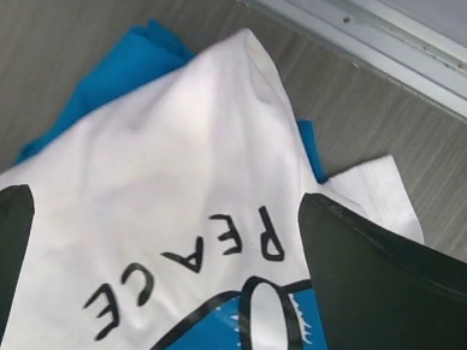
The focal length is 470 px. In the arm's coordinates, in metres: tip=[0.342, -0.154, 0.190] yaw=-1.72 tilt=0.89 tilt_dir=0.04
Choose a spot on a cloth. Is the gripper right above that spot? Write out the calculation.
Cloth: pixel (165, 314)
Going straight down, the gripper lands at: (212, 180)
Offset right in the image ~ -0.026 m
Offset up in the image ~ -0.077 m
Image right, in the arm's axes = (cos(yaw), sin(yaw)) = (cos(-1.72), sin(-1.72)) = (-0.149, -0.989)
Image up, in the arm's axes = (-sin(yaw), cos(yaw)) = (0.989, -0.149)
Move = offset right * image right + offset up * image up = -0.026 * (-0.149, -0.989) + (-0.077) * (0.989, -0.149) = (-0.072, 0.037) m
Goal = tip + move = (0.342, -0.154) + (-0.072, 0.037) = (0.270, -0.117) m
Distance to move = sqrt((-0.072)**2 + 0.037**2) = 0.081 m
Lined up (within 0.02 m)? 0.081 >= 0.02, so no
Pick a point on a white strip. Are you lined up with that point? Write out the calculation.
White strip: pixel (419, 58)
Going straight down, the gripper lands at: (212, 180)
Offset right in the image ~ 0.123 m
Offset up in the image ~ 0.076 m
Image right, in the arm's axes = (cos(yaw), sin(yaw)) = (cos(-1.72), sin(-1.72)) = (-0.149, -0.989)
Image up, in the arm's axes = (-sin(yaw), cos(yaw)) = (0.989, -0.149)
Move = offset right * image right + offset up * image up = 0.123 * (-0.149, -0.989) + 0.076 * (0.989, -0.149) = (0.057, -0.133) m
Goal = tip + move = (0.342, -0.154) + (0.057, -0.133) = (0.399, -0.287) m
Distance to move = sqrt(0.057**2 + (-0.133)**2) = 0.145 m
Lined up (within 0.02 m)? 0.145 >= 0.02, so no
